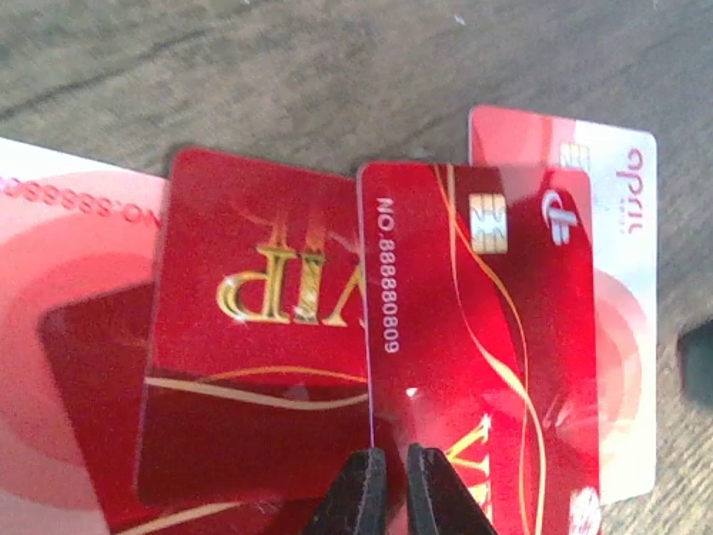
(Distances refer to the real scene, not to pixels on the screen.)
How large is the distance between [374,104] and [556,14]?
5.0cm

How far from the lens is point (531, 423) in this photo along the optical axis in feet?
0.36

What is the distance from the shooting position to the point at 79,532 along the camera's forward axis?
8.1 cm

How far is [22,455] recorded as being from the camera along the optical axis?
78 millimetres

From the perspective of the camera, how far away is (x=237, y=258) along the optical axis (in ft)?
0.29

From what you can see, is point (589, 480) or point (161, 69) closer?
point (161, 69)

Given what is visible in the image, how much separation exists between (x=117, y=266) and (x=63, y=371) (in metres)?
0.02

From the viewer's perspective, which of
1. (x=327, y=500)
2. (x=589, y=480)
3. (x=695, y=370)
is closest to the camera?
(x=327, y=500)

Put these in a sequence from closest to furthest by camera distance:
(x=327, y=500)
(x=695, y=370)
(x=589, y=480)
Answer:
(x=327, y=500) → (x=695, y=370) → (x=589, y=480)

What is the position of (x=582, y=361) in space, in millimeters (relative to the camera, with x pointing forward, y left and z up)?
(117, -49, -20)

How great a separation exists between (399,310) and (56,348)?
5.3 cm

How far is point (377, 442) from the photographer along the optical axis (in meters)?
0.10

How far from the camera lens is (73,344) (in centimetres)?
8.1

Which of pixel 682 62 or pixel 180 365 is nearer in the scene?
pixel 180 365

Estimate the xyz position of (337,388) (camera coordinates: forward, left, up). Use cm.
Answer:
(9.4, 0.3, -2.0)

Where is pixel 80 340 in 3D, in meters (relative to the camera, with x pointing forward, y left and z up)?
(0.081, 0.039, -0.010)

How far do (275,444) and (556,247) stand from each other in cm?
6.8

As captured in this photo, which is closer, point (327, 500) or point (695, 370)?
point (327, 500)

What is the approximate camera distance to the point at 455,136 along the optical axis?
107mm

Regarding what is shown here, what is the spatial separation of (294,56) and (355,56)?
0.037ft

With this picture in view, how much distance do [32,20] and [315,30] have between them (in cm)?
4.2

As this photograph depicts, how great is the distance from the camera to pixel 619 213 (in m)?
0.12

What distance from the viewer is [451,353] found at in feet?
0.34
